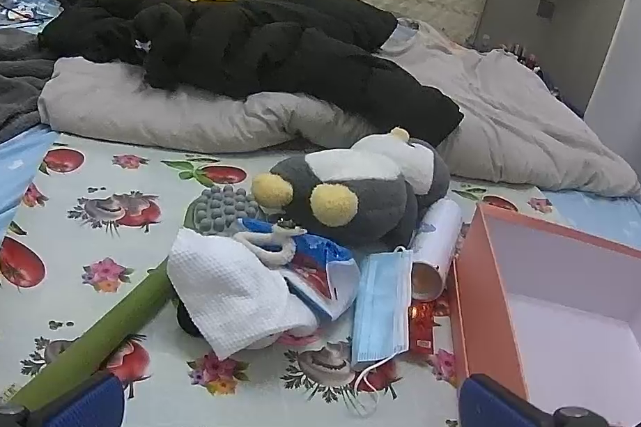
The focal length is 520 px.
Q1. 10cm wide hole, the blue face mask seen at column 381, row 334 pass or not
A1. Yes.

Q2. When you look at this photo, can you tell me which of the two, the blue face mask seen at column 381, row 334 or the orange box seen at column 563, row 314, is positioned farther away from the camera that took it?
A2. The orange box.

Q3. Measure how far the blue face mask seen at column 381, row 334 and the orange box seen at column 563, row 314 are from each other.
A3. About 0.312m.

